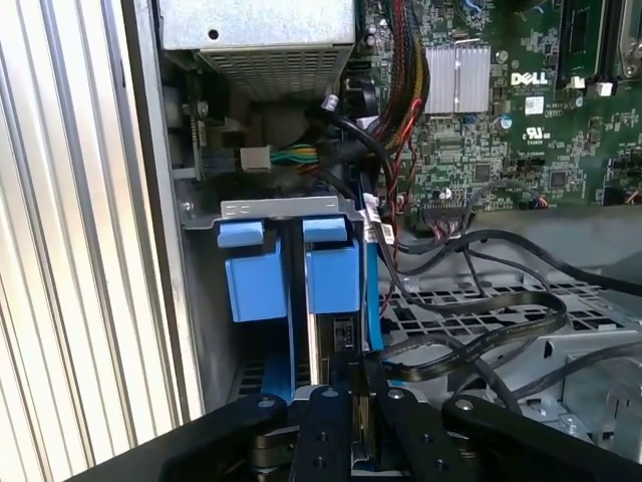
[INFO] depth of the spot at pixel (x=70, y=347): 31.3 cm
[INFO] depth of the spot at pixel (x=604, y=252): 32.4 cm
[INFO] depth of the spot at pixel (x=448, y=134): 28.2 cm
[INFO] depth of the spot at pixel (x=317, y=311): 15.9 cm
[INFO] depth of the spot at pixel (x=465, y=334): 24.7 cm
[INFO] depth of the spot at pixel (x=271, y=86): 20.5 cm
